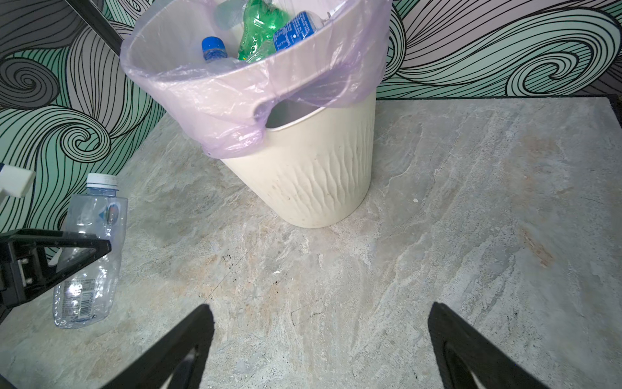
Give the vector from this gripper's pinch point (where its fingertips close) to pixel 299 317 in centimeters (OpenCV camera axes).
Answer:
(-3.0, 13.3, 24.6)

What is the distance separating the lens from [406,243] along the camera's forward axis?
358 millimetres

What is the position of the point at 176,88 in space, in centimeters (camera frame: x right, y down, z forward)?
(-10.2, -6.9, 15.6)

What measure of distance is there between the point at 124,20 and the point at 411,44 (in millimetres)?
738

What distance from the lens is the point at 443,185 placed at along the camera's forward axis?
0.392 meters

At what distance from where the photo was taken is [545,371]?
25.2cm

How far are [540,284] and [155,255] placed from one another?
663 millimetres

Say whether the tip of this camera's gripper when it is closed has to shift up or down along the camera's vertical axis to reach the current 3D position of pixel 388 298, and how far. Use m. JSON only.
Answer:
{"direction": "down", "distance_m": 0.098}

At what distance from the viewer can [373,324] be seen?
1.027 ft

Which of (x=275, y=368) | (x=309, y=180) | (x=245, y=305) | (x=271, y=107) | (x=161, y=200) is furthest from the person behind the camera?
(x=161, y=200)

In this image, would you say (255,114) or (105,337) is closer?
(255,114)

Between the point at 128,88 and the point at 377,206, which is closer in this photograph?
the point at 377,206

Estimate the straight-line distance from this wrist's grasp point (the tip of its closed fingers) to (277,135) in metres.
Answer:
0.144

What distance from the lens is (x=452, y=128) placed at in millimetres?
447

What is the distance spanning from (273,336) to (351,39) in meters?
0.371

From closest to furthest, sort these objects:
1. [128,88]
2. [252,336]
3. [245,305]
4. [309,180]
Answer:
1. [309,180]
2. [252,336]
3. [245,305]
4. [128,88]

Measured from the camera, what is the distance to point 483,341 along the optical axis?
72mm

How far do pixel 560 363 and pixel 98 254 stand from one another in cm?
56.6

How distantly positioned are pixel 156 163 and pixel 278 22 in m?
0.527

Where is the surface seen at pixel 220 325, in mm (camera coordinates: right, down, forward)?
(-164, 207, 361)

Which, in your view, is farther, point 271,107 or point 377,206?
point 377,206

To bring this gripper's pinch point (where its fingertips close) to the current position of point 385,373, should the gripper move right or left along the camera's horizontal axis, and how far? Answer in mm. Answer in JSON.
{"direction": "right", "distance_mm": 86}

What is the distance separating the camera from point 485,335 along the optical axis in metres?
0.280

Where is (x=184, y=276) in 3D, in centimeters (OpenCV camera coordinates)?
(-25.9, 15.3, 42.1)

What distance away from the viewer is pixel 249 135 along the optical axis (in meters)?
0.178

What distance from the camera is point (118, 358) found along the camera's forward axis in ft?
1.225

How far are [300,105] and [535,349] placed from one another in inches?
14.88
